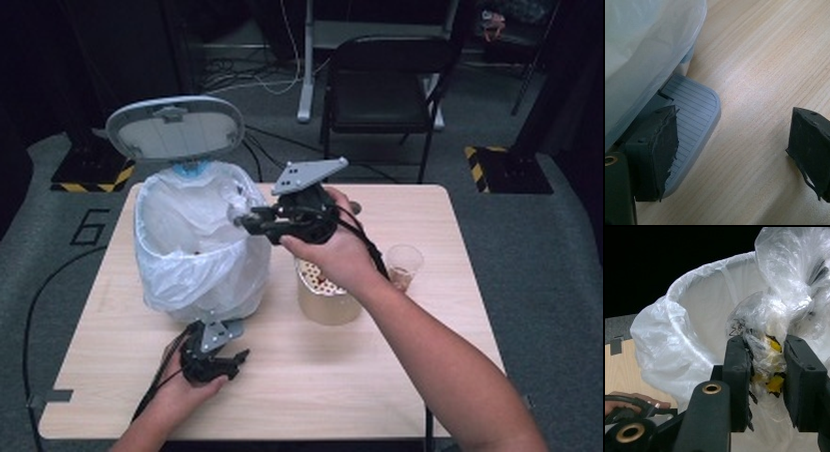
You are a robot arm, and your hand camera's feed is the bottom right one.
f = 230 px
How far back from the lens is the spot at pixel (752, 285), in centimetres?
30.6
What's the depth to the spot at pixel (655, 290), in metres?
1.185
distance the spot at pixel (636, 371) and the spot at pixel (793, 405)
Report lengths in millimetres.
416
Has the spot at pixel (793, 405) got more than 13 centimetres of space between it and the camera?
No
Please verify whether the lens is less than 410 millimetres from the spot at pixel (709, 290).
Yes
